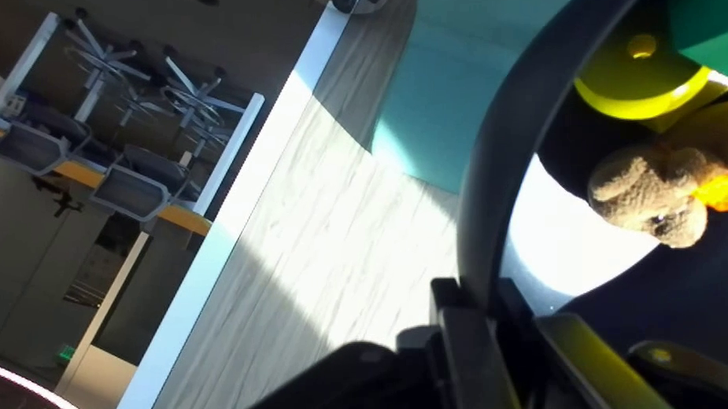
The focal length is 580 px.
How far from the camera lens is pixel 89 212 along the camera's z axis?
6076 millimetres

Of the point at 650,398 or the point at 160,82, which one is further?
the point at 160,82

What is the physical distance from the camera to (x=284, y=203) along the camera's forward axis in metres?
2.00

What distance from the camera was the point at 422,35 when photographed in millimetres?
1928

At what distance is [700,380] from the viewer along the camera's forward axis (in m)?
0.11

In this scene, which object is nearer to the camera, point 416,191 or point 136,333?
point 416,191

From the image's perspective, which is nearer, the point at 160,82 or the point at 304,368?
the point at 304,368

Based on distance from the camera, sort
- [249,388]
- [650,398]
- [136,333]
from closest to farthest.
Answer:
[650,398] → [249,388] → [136,333]

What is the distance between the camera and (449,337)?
0.12 metres

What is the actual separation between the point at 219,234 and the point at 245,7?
1843mm

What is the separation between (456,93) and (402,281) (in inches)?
24.74

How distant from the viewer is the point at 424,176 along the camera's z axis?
1.96 metres

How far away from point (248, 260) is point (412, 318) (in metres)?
0.58

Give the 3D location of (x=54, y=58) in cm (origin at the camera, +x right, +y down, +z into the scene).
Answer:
(-248.6, -116.9, 475.6)

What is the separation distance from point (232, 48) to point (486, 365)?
4043 millimetres

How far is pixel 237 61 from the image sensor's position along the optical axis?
4.06 meters

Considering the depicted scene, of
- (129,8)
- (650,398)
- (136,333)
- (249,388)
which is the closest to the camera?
(650,398)

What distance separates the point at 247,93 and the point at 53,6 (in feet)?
5.12

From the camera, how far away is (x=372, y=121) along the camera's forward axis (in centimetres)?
210.8

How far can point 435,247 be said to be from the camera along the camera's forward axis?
1911 millimetres

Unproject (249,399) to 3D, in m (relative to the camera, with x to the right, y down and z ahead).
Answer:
(-0.352, 0.602, 1.755)

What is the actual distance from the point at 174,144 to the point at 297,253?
3313 millimetres

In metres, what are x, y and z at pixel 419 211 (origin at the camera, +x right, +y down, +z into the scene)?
(0.187, 0.024, 1.962)
